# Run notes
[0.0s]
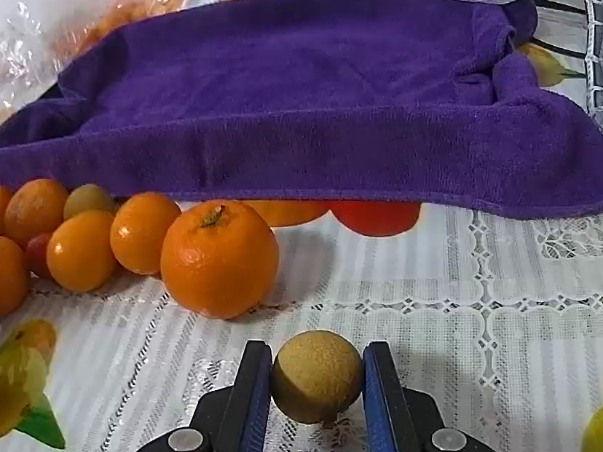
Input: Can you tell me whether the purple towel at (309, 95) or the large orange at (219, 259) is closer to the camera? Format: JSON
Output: {"answer": "large orange"}
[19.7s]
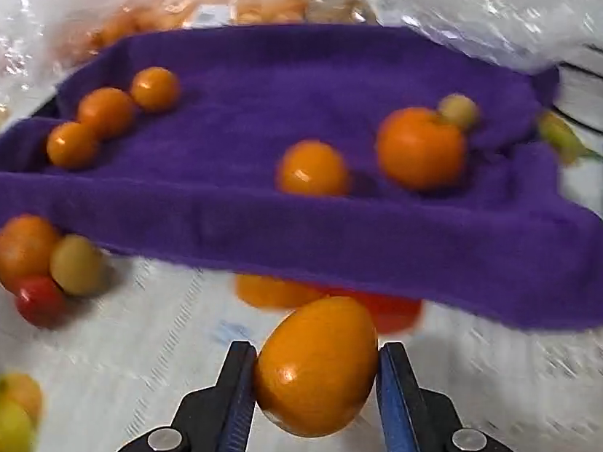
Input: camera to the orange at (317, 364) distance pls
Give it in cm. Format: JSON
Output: {"answer_cm": 10.5}
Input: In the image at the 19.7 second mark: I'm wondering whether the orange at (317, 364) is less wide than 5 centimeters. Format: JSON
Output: {"answer": true}
